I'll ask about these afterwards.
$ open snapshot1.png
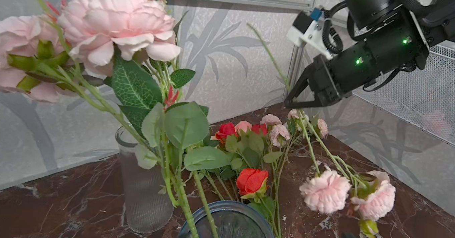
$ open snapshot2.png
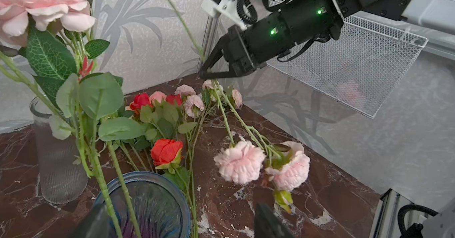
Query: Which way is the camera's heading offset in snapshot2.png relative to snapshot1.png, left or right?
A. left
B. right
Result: B
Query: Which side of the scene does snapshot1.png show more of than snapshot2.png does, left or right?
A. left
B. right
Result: A
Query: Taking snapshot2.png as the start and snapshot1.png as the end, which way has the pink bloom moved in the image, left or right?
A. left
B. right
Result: B
